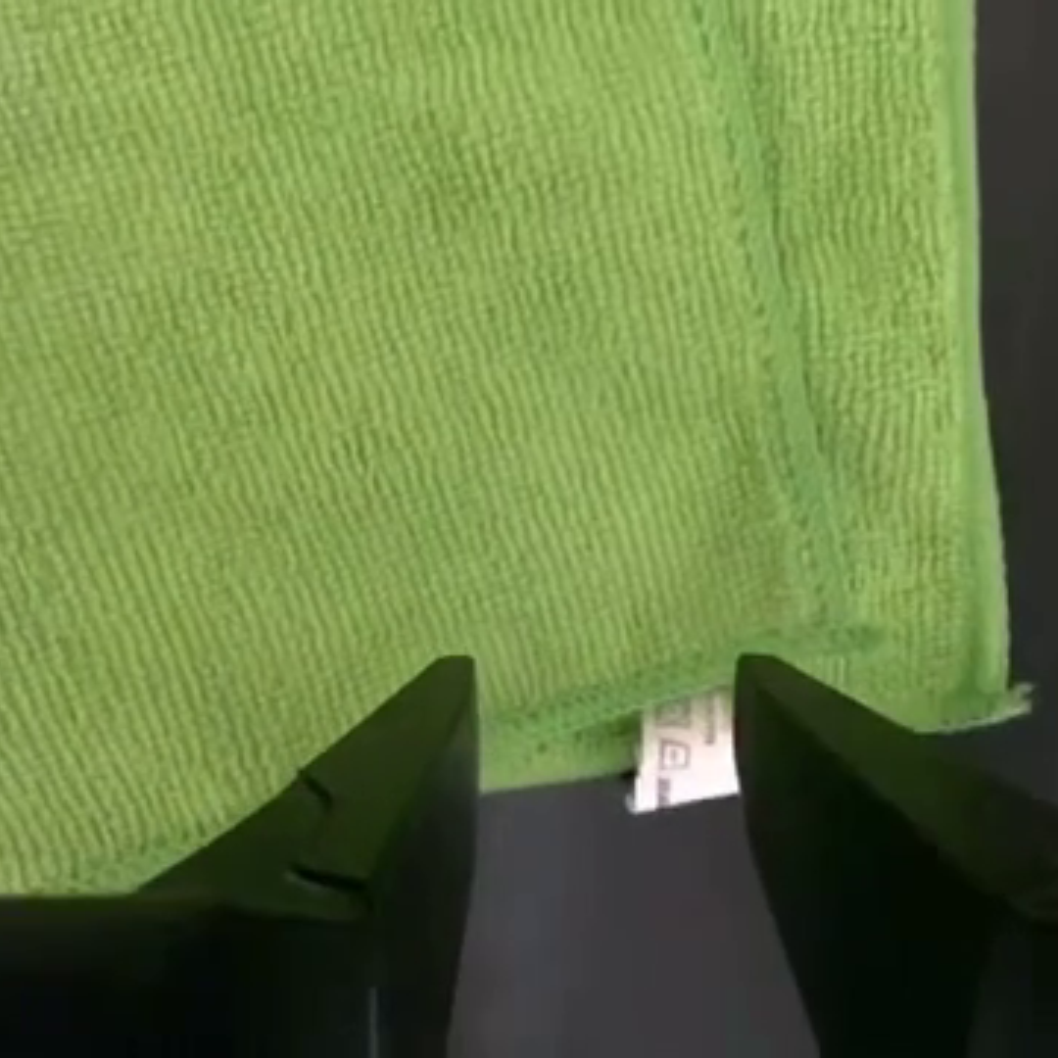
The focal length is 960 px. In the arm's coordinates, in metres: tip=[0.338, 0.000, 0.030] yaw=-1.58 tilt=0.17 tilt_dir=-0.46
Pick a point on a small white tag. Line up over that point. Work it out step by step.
Small white tag: at (677, 768)
Going straight down, the gripper lands at: (565, 610)
Offset right in the image: about 0.017 m
Offset up in the image: about -0.024 m
Image right, in the arm's axes = (cos(yaw), sin(yaw)) = (cos(-1.58), sin(-1.58)) = (-0.009, -1.000)
Image up, in the arm's axes = (-sin(yaw), cos(yaw)) = (1.000, -0.009)
Move = offset right * image right + offset up * image up = 0.017 * (-0.009, -1.000) + (-0.024) * (1.000, -0.009) = (-0.024, -0.017) m
Target = tip + move = (0.338, 0.000) + (-0.024, -0.017) = (0.314, -0.017) m
Length of the move = sqrt((-0.024)^2 + (-0.017)^2) = 0.029 m
Lined up to begin with (within 0.02 m)? 0.029 >= 0.02, so no
